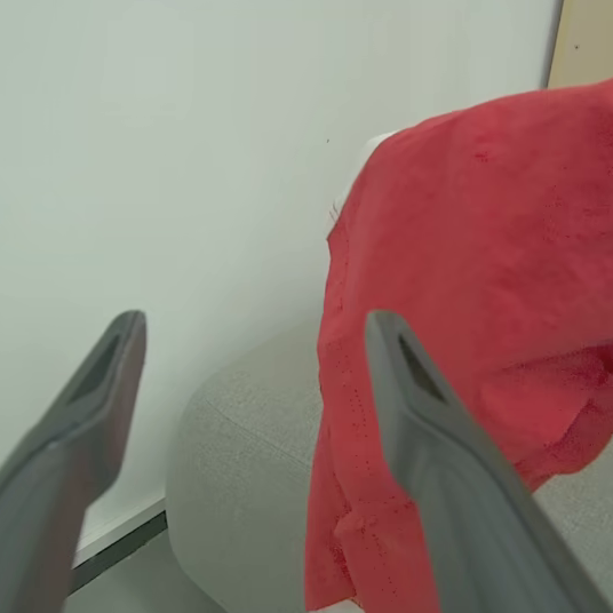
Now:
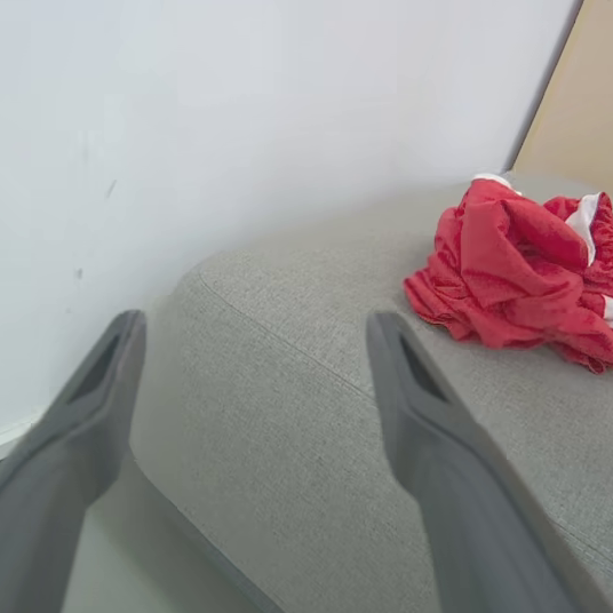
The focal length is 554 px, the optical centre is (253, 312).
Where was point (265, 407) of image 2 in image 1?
[263, 504]
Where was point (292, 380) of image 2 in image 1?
[280, 478]
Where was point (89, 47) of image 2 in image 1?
[90, 233]
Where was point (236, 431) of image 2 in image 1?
[244, 527]
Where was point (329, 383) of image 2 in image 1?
[309, 478]
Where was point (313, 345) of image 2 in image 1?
[294, 446]
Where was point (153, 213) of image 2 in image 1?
[167, 341]
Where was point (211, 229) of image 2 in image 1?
[222, 342]
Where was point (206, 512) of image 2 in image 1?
[235, 600]
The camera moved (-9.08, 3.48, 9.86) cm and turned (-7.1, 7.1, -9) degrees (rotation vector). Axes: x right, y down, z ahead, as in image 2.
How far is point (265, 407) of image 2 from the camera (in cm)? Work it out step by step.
Same point in image 1: (263, 504)
Lens distortion: small
Without the rotation = (263, 504) rotated by (7.1, -7.1, 9) degrees = (171, 425)
Shift in x = 171 - 265 = -94 px
Pixels from centre = 171 - 253 = -82 px
Depth = (focal length * move right - pixels from centre * move ahead) / shift = (554 * (-9.08) - (-82) * 9.86) / (-94) = (-5030.32 - (-808.52)) / (-94) = -4221.8 / (-94) = 44.9 cm
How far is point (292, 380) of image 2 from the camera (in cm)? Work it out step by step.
Same point in image 1: (280, 478)
Lens distortion: small
Without the rotation = (280, 478) rotated by (7.1, -7.1, 9) degrees = (191, 403)
Shift in x = 191 - 292 = -101 px
Pixels from centre = 191 - 253 = -62 px
Depth = (focal length * move right - pixels from centre * move ahead) / shift = (554 * (-9.08) - (-62) * 9.86) / (-101) = (-5030.32 - (-611.32)) / (-101) = -4419 / (-101) = 43.8 cm
